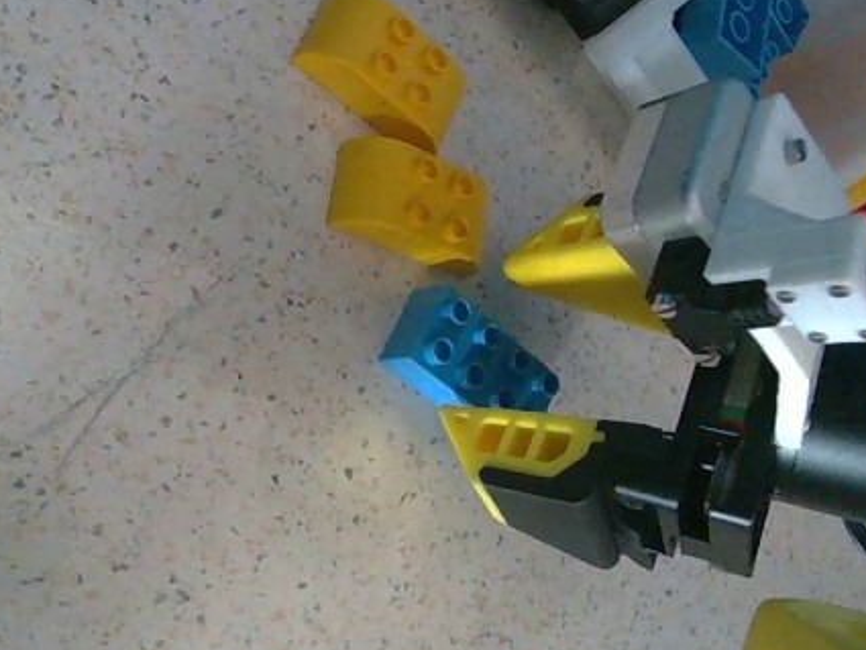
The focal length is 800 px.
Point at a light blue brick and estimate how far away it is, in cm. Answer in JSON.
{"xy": [461, 361], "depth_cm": 27.4}
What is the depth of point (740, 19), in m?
0.331
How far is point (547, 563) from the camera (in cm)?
31.4
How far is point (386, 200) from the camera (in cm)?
26.7
